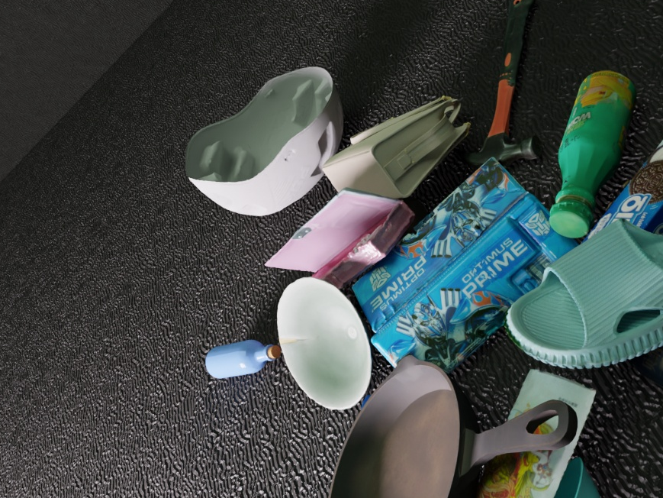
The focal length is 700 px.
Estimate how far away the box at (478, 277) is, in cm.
78.9
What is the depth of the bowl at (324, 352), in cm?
88.9
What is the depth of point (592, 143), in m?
0.738
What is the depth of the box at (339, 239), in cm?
91.4
